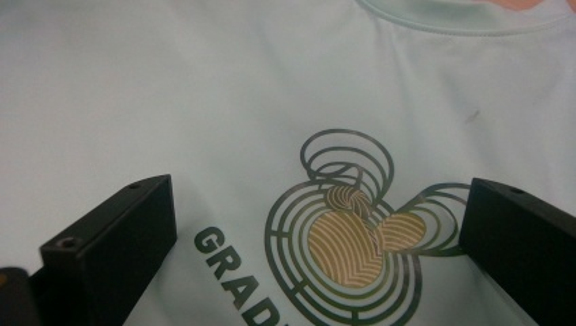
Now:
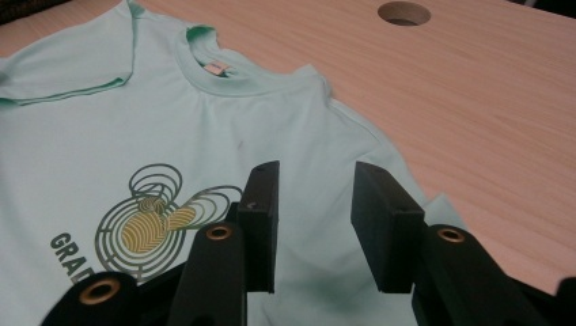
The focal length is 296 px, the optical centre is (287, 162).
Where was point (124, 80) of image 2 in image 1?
out of view
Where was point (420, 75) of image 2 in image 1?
out of view
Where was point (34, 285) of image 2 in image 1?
[16, 120]
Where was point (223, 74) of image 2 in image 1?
out of view
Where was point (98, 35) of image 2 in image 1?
out of view
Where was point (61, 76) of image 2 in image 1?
out of view
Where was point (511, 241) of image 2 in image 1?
out of view
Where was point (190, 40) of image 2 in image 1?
out of view
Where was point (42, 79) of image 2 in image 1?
out of view
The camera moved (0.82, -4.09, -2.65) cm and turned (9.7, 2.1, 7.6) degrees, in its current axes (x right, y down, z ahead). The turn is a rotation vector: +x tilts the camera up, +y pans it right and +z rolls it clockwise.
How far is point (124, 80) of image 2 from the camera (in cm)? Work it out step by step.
Same point in image 1: out of view, so can't triangulate
Depth by eye ≈ 23.0 cm
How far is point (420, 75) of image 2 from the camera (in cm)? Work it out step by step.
Same point in image 1: out of view, so can't triangulate
Depth by eye ≈ 22.4 cm
